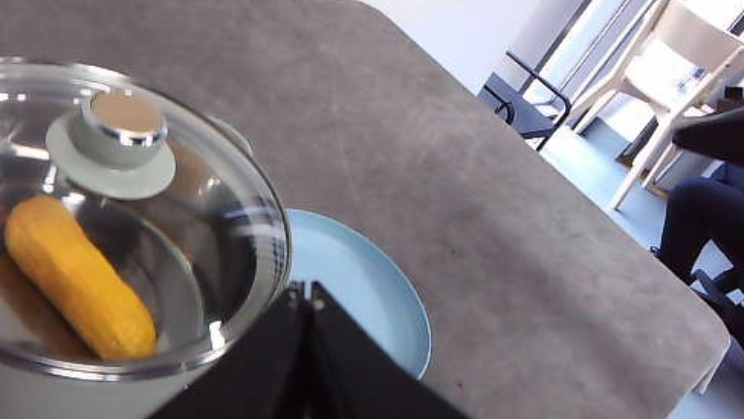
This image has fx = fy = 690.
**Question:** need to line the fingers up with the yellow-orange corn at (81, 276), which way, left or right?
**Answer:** left

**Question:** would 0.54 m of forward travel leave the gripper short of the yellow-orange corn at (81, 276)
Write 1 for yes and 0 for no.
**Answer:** 0

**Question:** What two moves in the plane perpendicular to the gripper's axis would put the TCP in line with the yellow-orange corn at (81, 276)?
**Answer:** left: 0.129 m / down: 0.129 m

